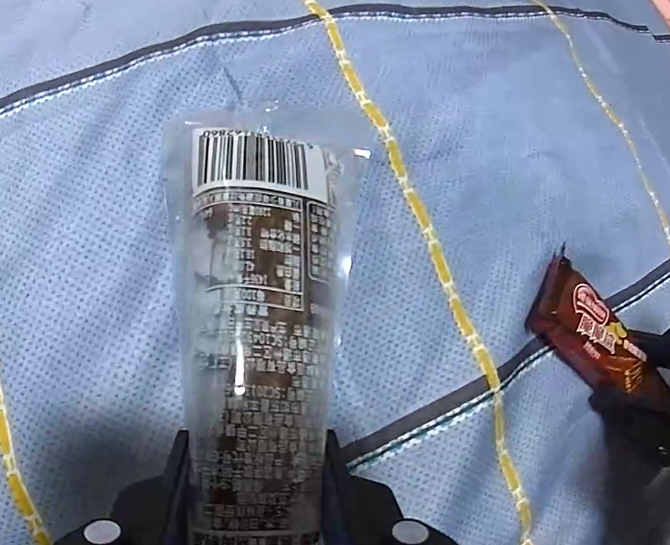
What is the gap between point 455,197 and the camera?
0.560 feet

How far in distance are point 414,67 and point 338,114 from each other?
0.049 m

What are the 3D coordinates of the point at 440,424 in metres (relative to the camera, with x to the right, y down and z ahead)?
(0.036, 0.049, 0.145)

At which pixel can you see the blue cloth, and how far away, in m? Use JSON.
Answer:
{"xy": [78, 225], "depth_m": 0.129}

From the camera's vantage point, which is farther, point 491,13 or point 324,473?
point 491,13

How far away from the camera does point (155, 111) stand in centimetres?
14.7

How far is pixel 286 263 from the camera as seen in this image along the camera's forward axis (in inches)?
4.38

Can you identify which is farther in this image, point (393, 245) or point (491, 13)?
point (491, 13)

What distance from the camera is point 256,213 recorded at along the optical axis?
111mm

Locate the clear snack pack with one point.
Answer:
[255,316]

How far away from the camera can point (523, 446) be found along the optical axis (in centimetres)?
15.2

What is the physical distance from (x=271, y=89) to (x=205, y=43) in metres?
0.034

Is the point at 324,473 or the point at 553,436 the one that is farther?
the point at 553,436

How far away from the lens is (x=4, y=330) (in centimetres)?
11.4

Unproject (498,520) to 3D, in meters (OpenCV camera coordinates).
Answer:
(0.062, 0.084, 0.142)

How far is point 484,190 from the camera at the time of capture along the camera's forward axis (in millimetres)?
176

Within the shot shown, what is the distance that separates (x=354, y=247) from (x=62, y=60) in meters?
0.131

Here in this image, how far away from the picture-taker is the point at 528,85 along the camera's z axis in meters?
0.206

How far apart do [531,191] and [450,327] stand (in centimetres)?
7.6
